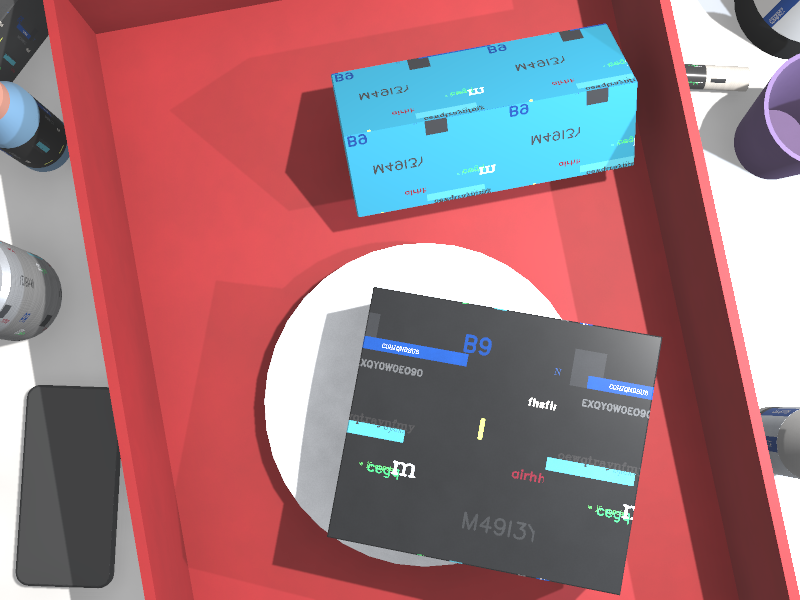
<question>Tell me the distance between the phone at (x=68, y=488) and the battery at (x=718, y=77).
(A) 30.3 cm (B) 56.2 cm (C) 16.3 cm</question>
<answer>(B)</answer>
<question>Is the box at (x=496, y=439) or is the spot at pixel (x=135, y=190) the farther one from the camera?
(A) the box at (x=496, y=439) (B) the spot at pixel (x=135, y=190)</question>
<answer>(B)</answer>
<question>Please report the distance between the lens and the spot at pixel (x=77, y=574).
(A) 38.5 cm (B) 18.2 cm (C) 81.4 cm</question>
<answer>(C)</answer>
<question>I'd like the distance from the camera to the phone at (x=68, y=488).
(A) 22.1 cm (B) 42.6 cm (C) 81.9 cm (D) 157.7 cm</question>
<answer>(C)</answer>
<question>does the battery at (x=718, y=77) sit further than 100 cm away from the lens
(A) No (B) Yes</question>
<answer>(A)</answer>
